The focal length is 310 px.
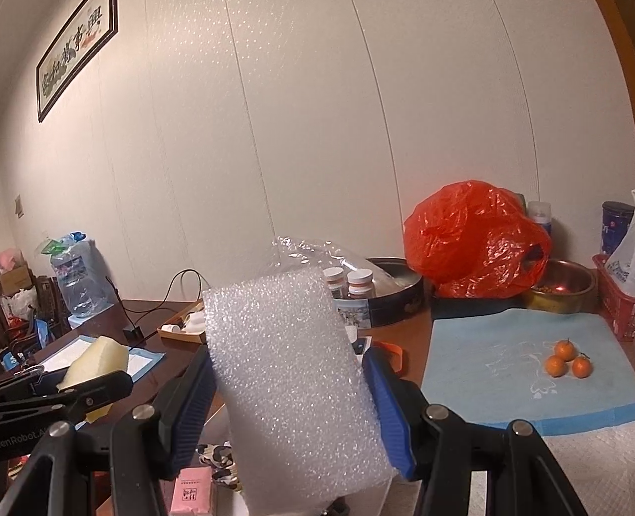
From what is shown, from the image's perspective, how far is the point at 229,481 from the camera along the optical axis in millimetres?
267

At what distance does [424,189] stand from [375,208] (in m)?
0.14

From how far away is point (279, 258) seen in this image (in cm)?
87.9

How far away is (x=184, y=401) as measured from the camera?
7.6cm

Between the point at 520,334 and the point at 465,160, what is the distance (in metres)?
0.44

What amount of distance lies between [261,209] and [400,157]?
45.1cm

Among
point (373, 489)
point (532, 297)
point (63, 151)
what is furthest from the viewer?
point (63, 151)

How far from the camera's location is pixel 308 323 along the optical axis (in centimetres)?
13.0

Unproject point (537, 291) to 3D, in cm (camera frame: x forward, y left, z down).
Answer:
(47.3, -42.2, 5.7)

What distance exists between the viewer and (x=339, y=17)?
2.154 ft

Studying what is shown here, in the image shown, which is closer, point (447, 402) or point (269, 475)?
point (269, 475)

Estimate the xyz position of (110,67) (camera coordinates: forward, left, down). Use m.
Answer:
(0.969, 0.919, -0.899)

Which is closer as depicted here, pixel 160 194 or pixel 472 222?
pixel 472 222

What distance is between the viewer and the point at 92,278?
132.7 cm

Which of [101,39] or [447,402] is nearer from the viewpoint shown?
[447,402]

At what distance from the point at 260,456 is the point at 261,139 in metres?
0.89

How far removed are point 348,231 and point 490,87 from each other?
56.9cm

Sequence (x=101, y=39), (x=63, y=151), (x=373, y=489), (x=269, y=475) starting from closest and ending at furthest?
1. (x=269, y=475)
2. (x=373, y=489)
3. (x=101, y=39)
4. (x=63, y=151)

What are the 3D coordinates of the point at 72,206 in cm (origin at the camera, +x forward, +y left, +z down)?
(138.6, 144.4, -32.8)

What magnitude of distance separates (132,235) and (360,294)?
1.12 metres

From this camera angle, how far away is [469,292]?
1.791 ft

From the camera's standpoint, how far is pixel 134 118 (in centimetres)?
100.8

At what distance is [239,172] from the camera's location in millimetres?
926
